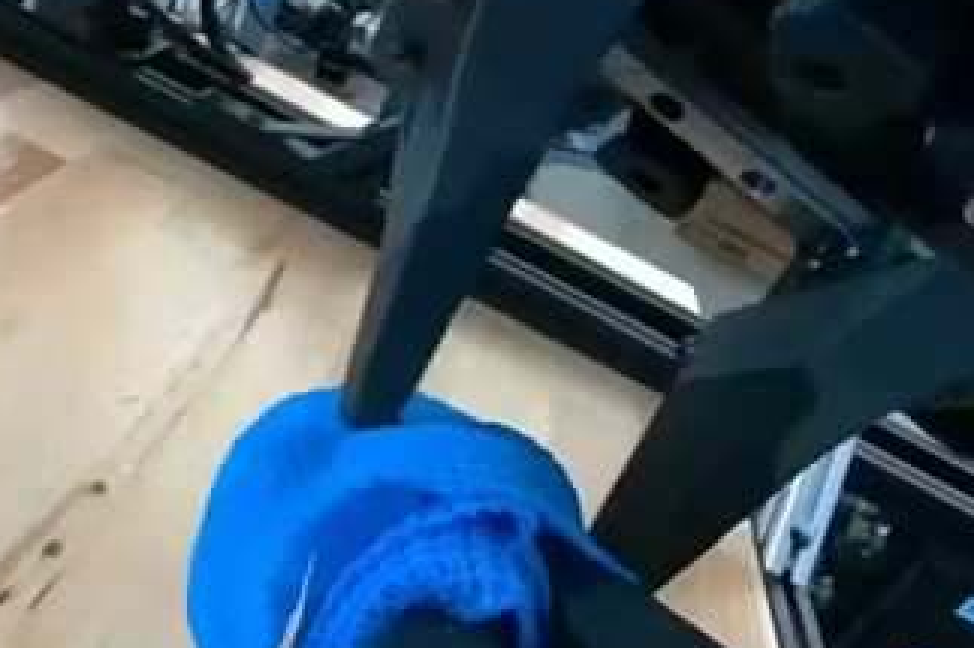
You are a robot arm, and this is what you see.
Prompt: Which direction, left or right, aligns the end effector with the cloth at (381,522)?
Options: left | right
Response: left

